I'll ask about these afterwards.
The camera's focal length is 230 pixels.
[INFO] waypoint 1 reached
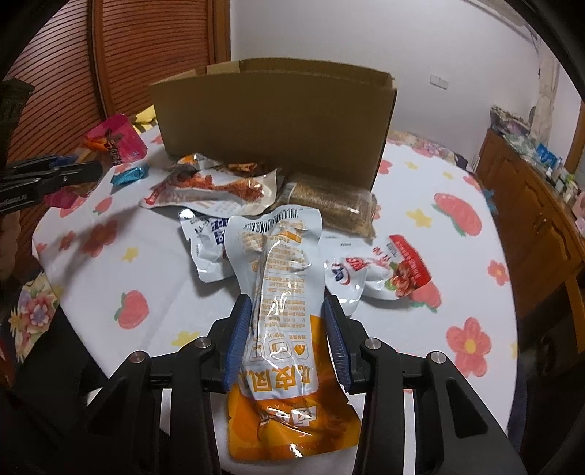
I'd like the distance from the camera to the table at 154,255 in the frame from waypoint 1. Roughly 18.2 cm
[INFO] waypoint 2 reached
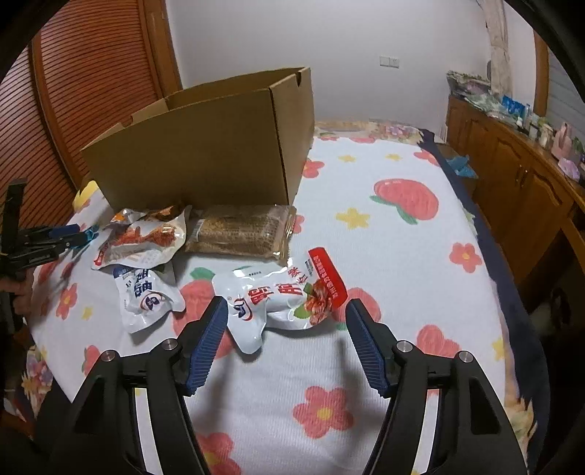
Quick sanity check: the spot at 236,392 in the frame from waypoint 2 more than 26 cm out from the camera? No
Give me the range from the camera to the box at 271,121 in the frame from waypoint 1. Roughly 20.5 cm
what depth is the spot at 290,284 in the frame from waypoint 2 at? Roughly 15.7 cm
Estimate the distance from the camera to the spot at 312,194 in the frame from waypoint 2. Roughly 24.4 cm
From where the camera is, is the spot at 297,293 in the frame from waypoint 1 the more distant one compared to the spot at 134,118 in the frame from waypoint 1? No
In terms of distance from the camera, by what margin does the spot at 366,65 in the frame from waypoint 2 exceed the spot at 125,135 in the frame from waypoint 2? Roughly 120.0 cm
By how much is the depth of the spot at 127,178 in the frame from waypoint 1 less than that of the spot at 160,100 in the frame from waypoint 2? 9.0 cm
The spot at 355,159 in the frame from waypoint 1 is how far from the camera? Roughly 20.4 cm
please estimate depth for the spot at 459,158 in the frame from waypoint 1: Roughly 101.4 cm
